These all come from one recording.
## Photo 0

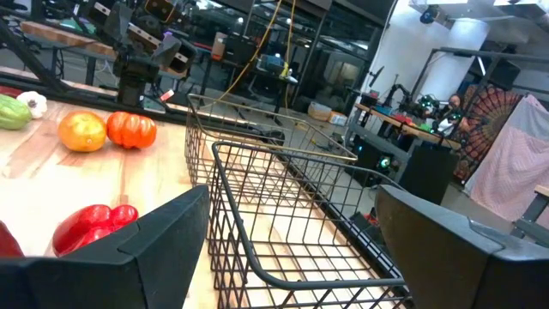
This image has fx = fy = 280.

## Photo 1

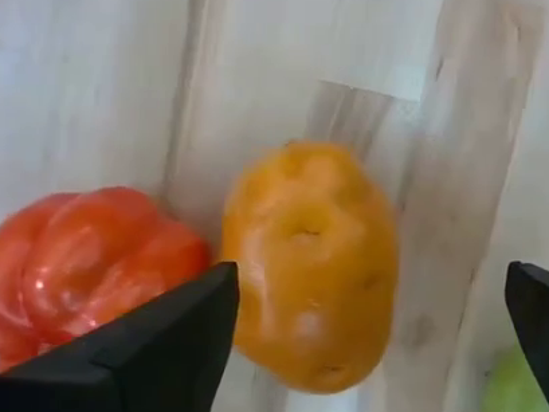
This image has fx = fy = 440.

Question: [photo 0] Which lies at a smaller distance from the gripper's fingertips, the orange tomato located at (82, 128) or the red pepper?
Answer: the red pepper

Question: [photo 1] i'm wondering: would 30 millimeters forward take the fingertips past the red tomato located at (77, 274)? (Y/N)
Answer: Y

